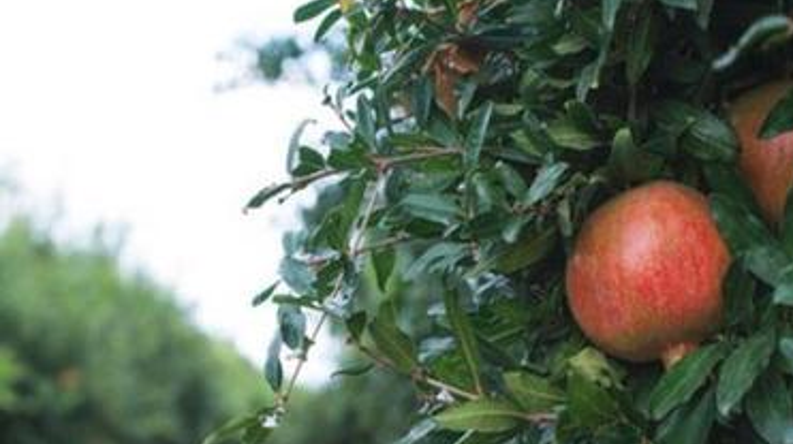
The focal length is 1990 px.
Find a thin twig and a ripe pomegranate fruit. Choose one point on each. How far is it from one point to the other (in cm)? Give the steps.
Thin twig: pixel (338, 287), depth ≈ 105.3 cm
Ripe pomegranate fruit: pixel (648, 274), depth ≈ 92.7 cm
Gap across the image ≈ 15.5 cm
Depth gap = 105.3 − 92.7 = 12.6 cm
Distance = √(gap across the image² + depth gap²) = √(15.5² + 12.6²) = 20.0 cm
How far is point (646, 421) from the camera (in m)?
0.949
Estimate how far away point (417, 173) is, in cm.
107.6
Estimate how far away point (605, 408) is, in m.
0.942
